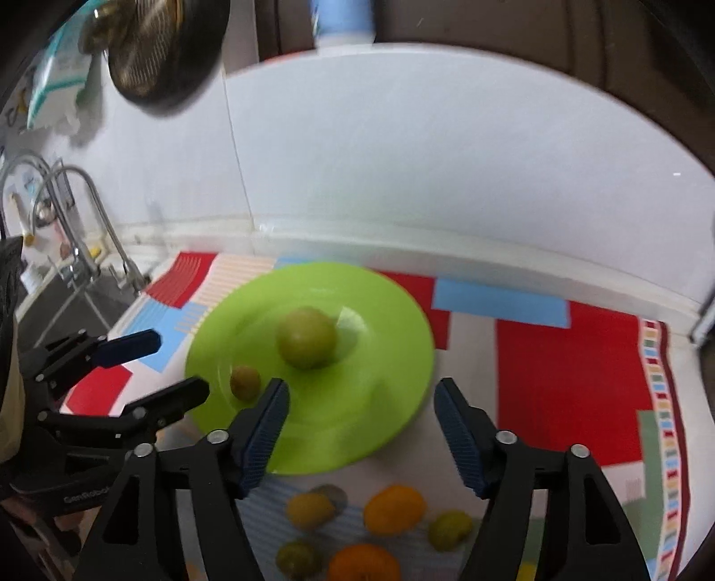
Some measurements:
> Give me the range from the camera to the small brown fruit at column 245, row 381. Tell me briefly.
Close to 7.6 inches.
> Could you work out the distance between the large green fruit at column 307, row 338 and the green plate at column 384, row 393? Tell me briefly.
That's roughly 2.8 inches.
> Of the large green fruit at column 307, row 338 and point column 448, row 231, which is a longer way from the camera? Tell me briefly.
Point column 448, row 231, it's more distant.
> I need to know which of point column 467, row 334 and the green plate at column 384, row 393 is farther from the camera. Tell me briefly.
It's point column 467, row 334.
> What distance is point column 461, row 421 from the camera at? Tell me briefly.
About 3.3 inches from the camera.
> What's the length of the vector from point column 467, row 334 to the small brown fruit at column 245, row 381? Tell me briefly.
~7.8 inches
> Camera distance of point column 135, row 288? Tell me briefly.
About 13.5 inches.
